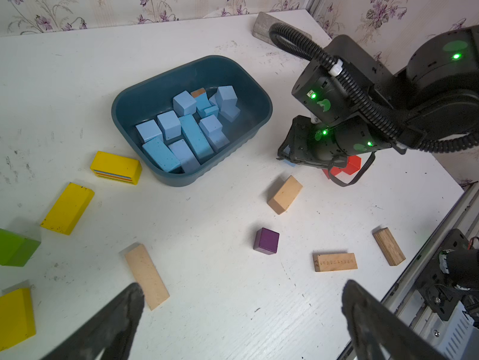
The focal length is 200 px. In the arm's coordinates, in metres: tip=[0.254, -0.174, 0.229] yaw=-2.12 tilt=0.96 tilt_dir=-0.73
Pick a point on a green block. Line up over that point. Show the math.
Green block: at (9, 249)
Going straight down, the gripper lands at: (206, 289)
Offset right in the picture ≈ -0.224 m
Offset up in the picture ≈ 0.038 m
Picture right, in the arm's axes = (cos(yaw), sin(yaw)) = (cos(-2.12), sin(-2.12)) = (-0.522, -0.853)
Picture up, in the arm's axes = (-sin(yaw), cos(yaw)) = (0.853, -0.522)
Move = offset right · picture right + offset up · picture up = -0.224 · (-0.522, -0.853) + 0.038 · (0.853, -0.522) = (0.149, 0.171) m
Target = tip + move = (0.254, -0.174) + (0.149, 0.171) = (0.403, -0.003) m
Distance to move = √(0.149² + 0.171²) = 0.227 m
Lined up to begin with (within 0.02 m)? 0.227 ≥ 0.02, so no
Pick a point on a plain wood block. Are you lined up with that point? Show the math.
Plain wood block: at (140, 264)
Going straight down, the gripper lands at: (206, 289)
Offset right in the picture ≈ -0.089 m
Offset up in the picture ≈ 0.027 m
Picture right, in the arm's axes = (cos(yaw), sin(yaw)) = (cos(-2.12), sin(-2.12)) = (-0.522, -0.853)
Picture up, in the arm's axes = (-sin(yaw), cos(yaw)) = (0.853, -0.522)
Move = offset right · picture right + offset up · picture up = -0.089 · (-0.522, -0.853) + 0.027 · (0.853, -0.522) = (0.069, 0.062) m
Target = tip + move = (0.254, -0.174) + (0.069, 0.062) = (0.323, -0.112) m
Distance to move = √(0.069² + 0.062²) = 0.093 m
Lined up (within 0.02 m)? 0.093 ≥ 0.02, so no
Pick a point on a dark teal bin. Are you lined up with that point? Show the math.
Dark teal bin: at (144, 100)
Going straight down, the gripper lands at: (206, 289)
Offset right in the picture ≈ -0.127 m
Offset up in the picture ≈ 0.261 m
Picture right, in the arm's axes = (cos(yaw), sin(yaw)) = (cos(-2.12), sin(-2.12)) = (-0.522, -0.853)
Picture up, in the arm's axes = (-sin(yaw), cos(yaw)) = (0.853, -0.522)
Move = offset right · picture right + offset up · picture up = -0.127 · (-0.522, -0.853) + 0.261 · (0.853, -0.522) = (0.289, -0.028) m
Target = tip + move = (0.254, -0.174) + (0.289, -0.028) = (0.543, -0.202) m
Distance to move = √(0.289² + (-0.028)²) = 0.290 m
Lined up (within 0.02 m)? 0.290 ≥ 0.02, so no
